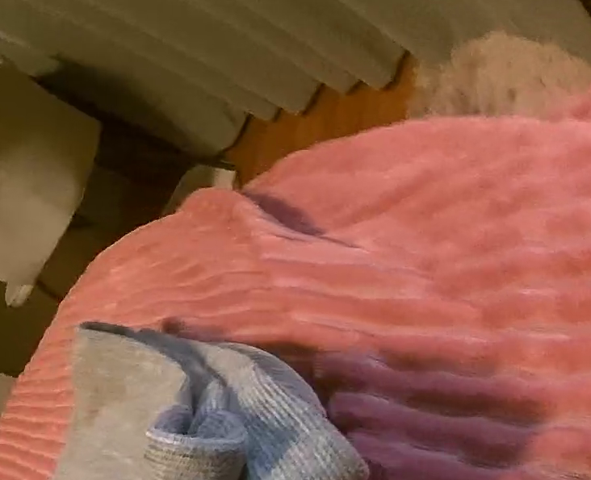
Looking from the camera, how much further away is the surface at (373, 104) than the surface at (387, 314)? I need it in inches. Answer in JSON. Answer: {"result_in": 39.0}
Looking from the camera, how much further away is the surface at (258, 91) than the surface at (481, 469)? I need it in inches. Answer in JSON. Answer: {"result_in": 47.3}
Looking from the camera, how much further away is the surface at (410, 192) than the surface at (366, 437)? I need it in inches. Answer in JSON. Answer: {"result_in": 2.4}
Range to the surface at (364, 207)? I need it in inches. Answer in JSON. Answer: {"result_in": 10.0}
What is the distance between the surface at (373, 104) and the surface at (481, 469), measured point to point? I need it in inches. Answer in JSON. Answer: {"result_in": 43.7}
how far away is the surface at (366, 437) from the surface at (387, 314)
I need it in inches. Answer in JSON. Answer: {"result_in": 1.8}
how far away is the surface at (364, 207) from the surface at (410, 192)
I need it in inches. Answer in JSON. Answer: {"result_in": 1.0}
